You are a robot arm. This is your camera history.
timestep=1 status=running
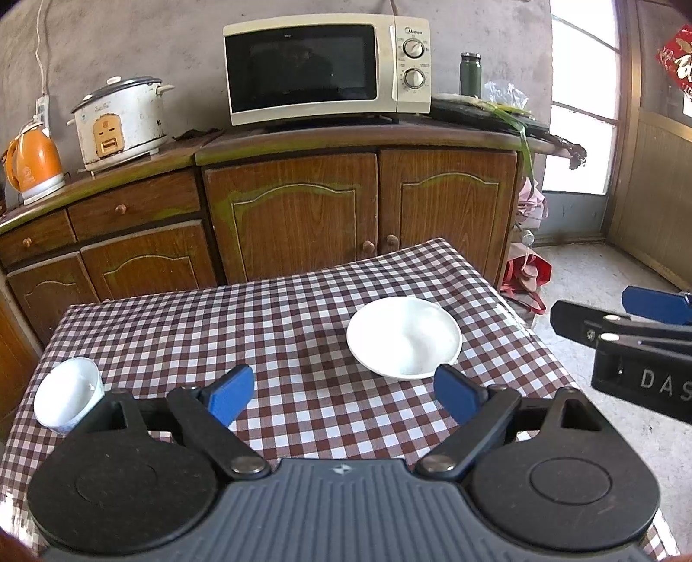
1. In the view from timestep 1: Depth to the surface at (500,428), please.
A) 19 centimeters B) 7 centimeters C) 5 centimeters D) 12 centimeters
B
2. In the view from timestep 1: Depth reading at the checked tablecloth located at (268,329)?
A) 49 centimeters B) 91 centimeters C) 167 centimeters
A
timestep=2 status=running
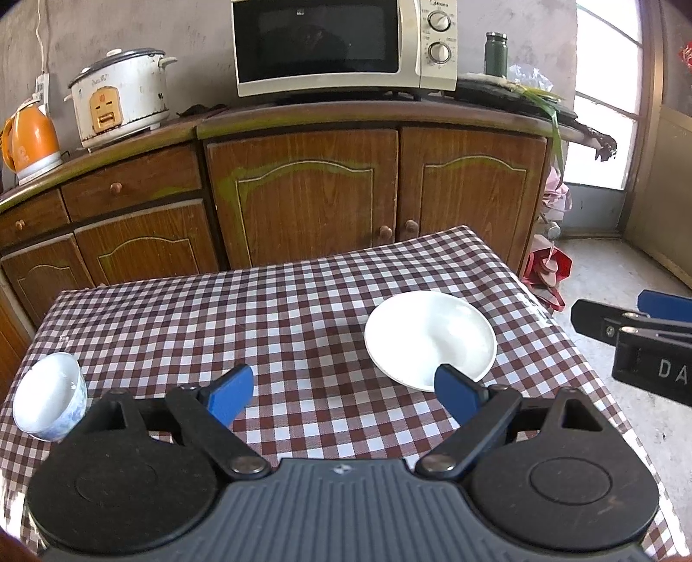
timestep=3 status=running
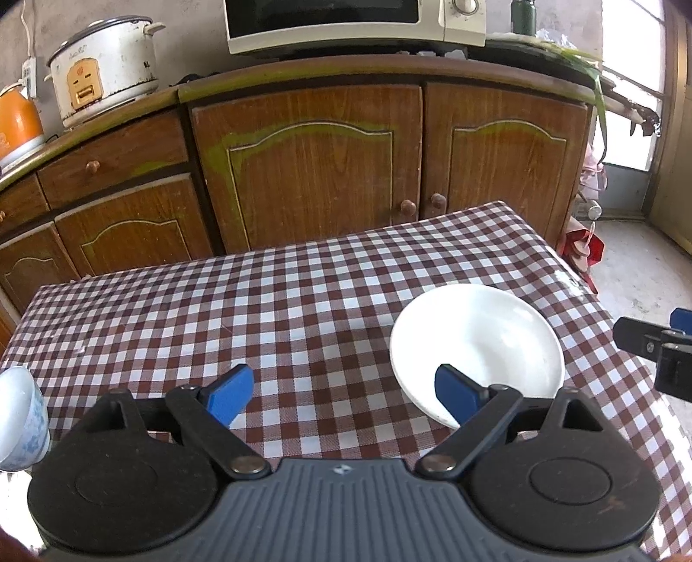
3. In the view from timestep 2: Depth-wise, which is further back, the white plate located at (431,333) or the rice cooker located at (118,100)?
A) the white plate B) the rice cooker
B
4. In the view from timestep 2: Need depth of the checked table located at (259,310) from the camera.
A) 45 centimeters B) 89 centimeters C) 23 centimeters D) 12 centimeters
A
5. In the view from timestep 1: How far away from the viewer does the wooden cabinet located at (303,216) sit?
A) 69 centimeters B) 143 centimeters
A
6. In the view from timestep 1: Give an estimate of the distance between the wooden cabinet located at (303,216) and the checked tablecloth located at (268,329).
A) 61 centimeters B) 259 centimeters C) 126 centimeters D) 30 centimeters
D
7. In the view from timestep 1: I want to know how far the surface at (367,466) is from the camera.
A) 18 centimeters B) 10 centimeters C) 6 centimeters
C
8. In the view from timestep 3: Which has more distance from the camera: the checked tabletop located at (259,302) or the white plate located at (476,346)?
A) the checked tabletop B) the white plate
A
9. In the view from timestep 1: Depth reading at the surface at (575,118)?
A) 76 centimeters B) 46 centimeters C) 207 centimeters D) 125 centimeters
D
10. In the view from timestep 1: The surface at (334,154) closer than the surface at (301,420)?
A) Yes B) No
B
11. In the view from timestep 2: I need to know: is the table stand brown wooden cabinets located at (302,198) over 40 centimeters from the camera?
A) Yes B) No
A
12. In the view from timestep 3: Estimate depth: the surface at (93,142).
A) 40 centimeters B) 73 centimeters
A
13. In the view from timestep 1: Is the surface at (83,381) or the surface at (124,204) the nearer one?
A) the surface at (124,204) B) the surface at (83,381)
B
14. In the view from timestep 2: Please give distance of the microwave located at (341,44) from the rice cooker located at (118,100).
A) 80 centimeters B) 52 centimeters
B
